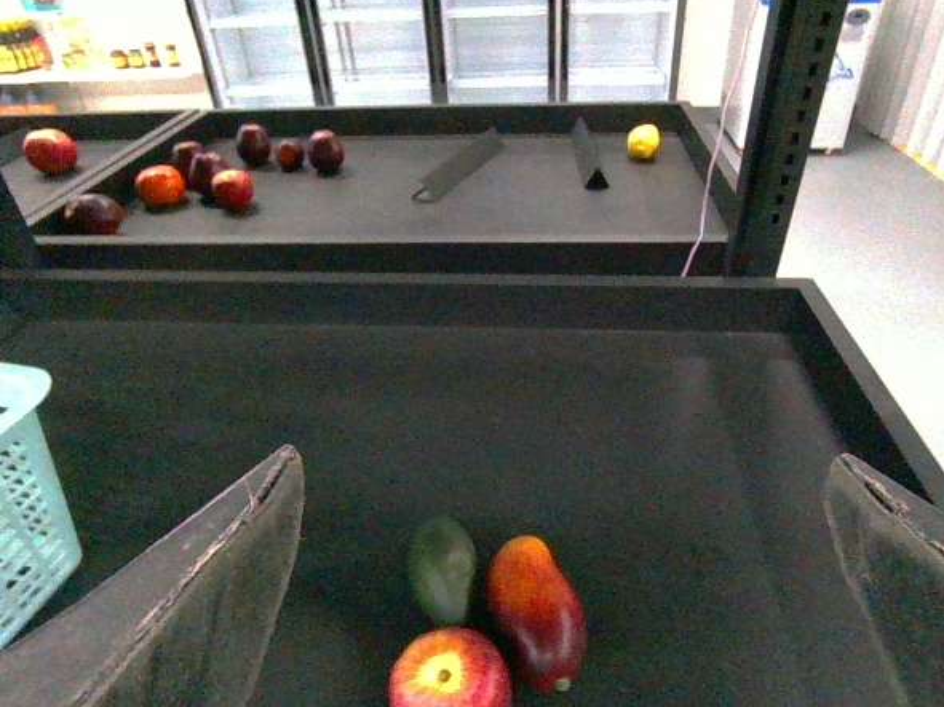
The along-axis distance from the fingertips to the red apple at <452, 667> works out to 6.5 inches.
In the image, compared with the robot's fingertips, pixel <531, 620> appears lower.
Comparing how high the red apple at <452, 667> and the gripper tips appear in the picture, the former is lower.
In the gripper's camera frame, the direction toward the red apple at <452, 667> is down.
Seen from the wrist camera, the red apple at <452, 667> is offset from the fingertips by 1.8 inches left.
